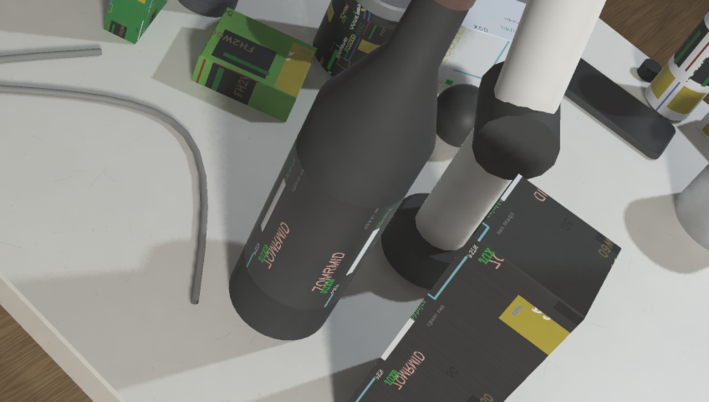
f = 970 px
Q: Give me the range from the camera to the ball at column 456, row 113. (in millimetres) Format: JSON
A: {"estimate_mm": 839}
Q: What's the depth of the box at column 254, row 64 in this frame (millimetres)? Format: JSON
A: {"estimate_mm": 805}
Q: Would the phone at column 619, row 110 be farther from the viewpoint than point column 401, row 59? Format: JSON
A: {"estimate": true}
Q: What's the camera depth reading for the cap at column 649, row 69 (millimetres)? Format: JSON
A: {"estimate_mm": 1064}
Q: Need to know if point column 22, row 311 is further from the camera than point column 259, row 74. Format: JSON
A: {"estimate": false}
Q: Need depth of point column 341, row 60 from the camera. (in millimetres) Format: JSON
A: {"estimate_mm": 857}
